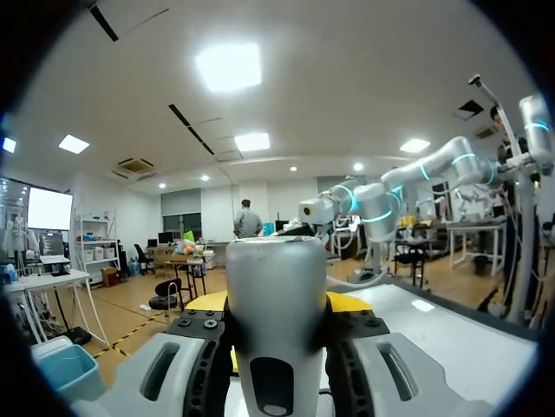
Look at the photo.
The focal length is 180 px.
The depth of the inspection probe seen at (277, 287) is 0.07 metres.
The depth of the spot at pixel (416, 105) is 1.88 metres.
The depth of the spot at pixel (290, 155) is 3.91 metres.
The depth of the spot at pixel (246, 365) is 0.07 metres.
